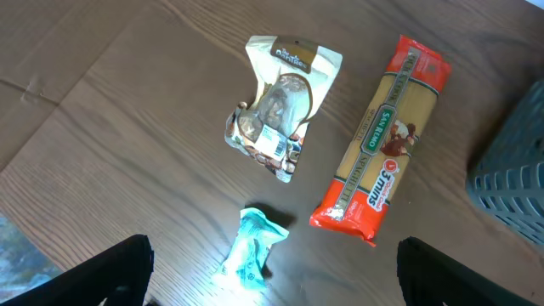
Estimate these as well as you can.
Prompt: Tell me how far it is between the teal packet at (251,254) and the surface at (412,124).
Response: 29.6 cm

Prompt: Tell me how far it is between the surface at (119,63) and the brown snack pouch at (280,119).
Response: 31.2 cm

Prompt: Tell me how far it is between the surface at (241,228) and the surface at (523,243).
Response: 40.0 cm

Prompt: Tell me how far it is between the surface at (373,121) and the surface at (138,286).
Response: 38.3 cm

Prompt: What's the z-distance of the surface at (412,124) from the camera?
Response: 40.0 cm

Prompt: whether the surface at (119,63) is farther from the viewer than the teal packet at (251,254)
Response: yes

